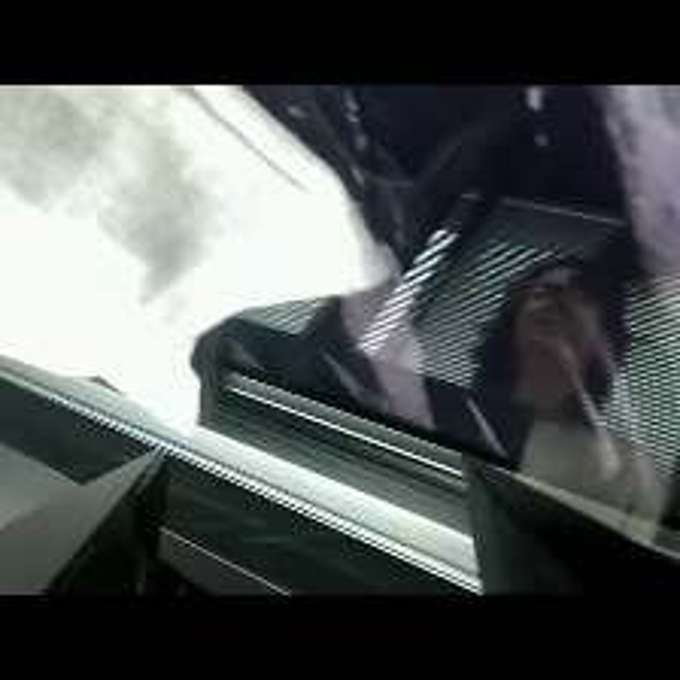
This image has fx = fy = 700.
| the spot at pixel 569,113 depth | 0.136 m |
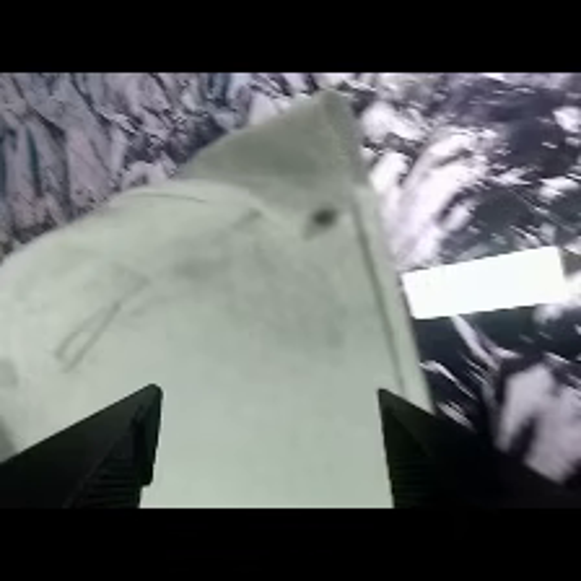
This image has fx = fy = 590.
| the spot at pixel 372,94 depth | 0.270 m |
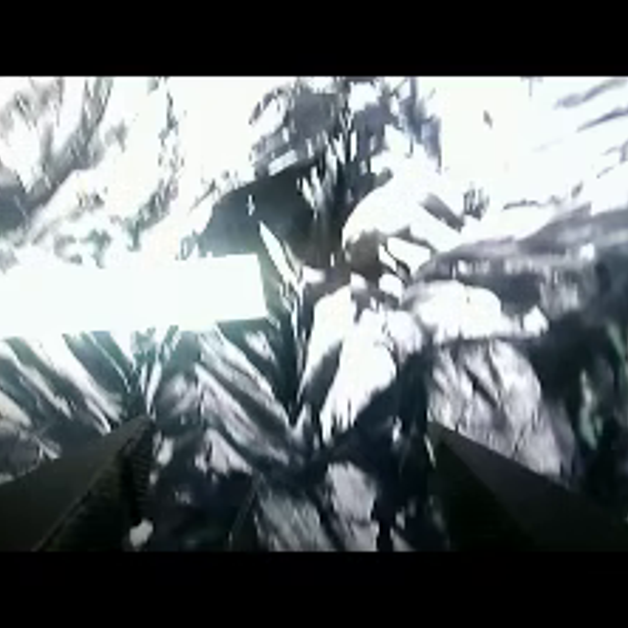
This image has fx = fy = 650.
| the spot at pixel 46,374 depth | 0.349 m |
